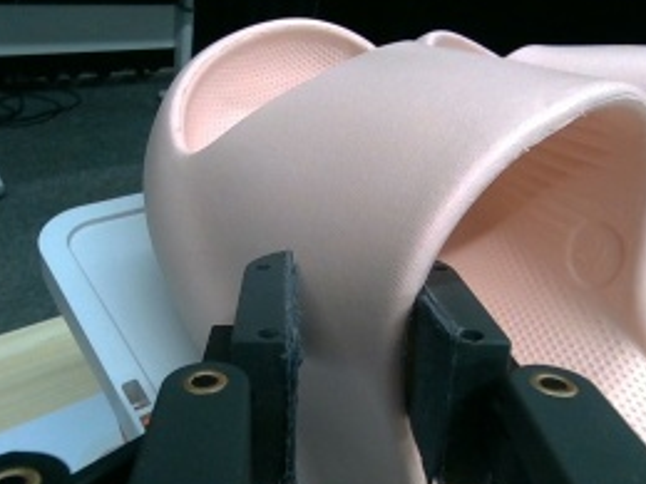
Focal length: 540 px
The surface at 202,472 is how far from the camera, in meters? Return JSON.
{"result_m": 0.054}

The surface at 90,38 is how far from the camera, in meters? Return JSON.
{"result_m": 1.755}

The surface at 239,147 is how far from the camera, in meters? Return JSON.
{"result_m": 0.140}

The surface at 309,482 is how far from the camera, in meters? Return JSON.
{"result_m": 0.113}

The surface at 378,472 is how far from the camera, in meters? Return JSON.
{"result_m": 0.095}

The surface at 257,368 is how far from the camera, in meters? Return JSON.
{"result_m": 0.075}

